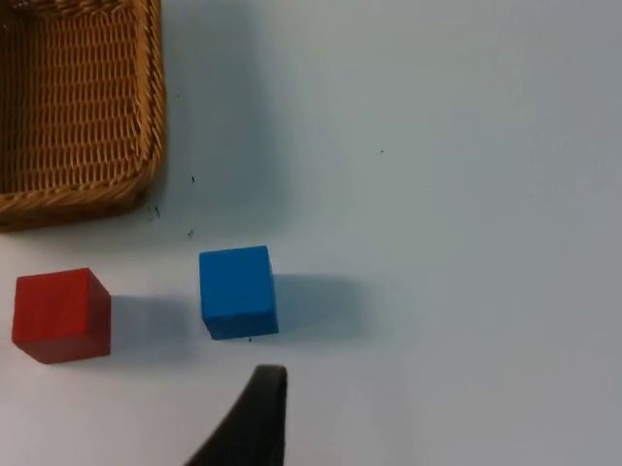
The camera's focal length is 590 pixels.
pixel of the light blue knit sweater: No light blue knit sweater visible.
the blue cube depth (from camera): 407 mm.
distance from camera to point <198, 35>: 595 mm.
